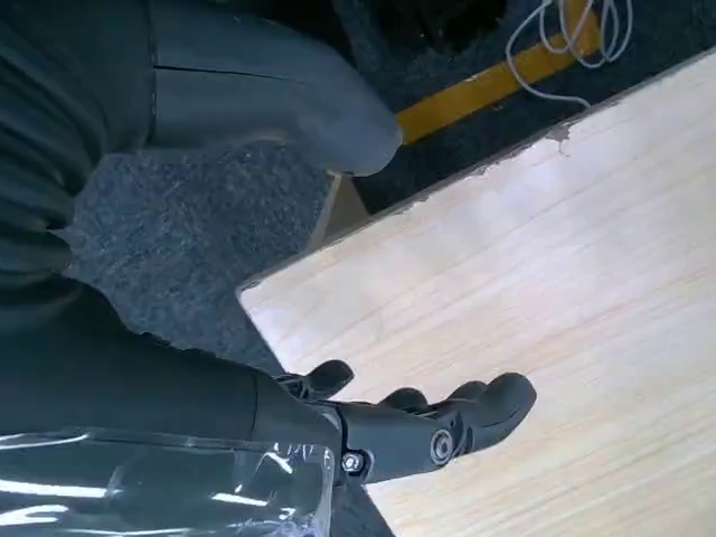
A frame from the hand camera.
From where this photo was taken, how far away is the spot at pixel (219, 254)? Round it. The distance between the lens and the spot at pixel (219, 254) is 39 inches.
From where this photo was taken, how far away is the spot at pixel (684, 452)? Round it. The distance between the lens and the spot at pixel (684, 452) is 8 inches.
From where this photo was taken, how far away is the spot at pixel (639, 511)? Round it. The distance between the lens and the spot at pixel (639, 511) is 9 inches.
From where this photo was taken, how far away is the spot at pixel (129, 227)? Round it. The distance between the lens and the spot at pixel (129, 227) is 39 inches.
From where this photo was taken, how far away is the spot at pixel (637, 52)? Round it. The distance between the lens and the spot at pixel (637, 52) is 29 inches.
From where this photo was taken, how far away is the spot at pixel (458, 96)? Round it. The distance between the lens and the spot at pixel (458, 96) is 31 inches.
